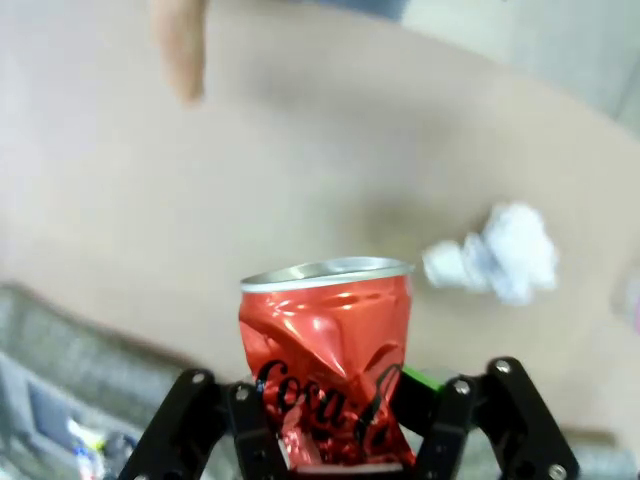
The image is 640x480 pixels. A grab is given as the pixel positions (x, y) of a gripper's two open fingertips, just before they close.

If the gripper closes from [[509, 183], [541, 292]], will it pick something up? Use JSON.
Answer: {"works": true}

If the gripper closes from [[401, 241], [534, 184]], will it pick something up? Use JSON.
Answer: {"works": false, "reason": "slips"}

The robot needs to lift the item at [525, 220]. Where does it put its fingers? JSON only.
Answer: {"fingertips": [[409, 265], [542, 217]]}

